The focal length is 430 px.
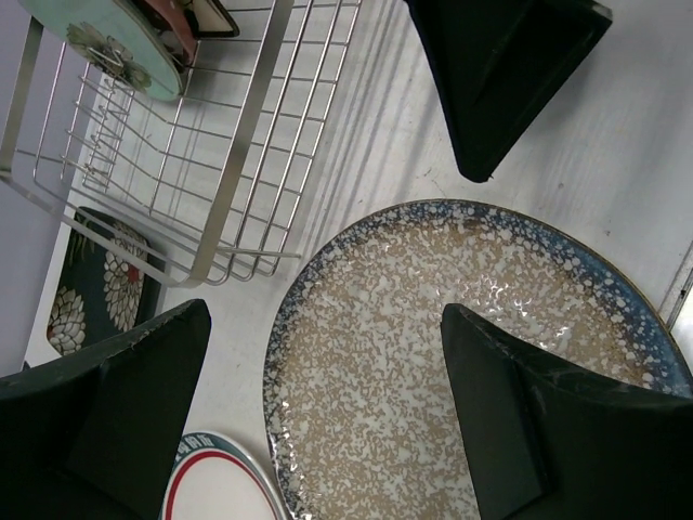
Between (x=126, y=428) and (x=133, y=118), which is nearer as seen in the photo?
(x=126, y=428)

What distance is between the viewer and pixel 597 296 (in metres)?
0.223

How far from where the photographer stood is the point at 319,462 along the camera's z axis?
1.046 ft

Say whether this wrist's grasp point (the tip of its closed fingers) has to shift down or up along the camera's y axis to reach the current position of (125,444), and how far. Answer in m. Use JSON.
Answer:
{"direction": "down", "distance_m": 0.023}

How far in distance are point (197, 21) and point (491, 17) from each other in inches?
13.70

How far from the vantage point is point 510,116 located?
0.167 meters

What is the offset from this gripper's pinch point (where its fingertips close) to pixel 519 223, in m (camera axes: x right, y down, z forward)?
(0.110, -0.040, 0.094)

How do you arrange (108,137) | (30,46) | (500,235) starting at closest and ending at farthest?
1. (500,235)
2. (30,46)
3. (108,137)

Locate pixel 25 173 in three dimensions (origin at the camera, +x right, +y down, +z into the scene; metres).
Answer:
(-0.439, -0.126, 0.589)

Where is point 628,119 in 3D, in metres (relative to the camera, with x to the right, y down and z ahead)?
(0.162, -0.081, 0.234)

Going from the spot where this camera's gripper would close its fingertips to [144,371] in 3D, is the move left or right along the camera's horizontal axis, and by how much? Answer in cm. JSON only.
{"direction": "left", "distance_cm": 4.1}

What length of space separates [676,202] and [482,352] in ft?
0.615

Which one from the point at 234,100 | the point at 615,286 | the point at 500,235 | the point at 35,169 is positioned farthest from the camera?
the point at 35,169

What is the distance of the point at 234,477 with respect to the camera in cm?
37.0

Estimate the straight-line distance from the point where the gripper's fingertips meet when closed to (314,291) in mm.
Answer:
181

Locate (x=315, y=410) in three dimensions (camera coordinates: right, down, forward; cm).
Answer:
(-1.7, 11.2, 32.6)

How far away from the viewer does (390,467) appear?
0.287 meters

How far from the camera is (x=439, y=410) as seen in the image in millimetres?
271

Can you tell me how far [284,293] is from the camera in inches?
14.51

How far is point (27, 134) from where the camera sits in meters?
0.575

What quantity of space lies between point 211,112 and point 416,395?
355 mm

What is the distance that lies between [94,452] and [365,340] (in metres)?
0.236

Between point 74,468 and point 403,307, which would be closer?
point 74,468

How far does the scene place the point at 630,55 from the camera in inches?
9.31

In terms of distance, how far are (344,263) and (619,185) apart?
17.9 cm

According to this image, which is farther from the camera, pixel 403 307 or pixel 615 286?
pixel 403 307

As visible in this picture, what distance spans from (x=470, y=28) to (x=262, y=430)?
0.334 metres
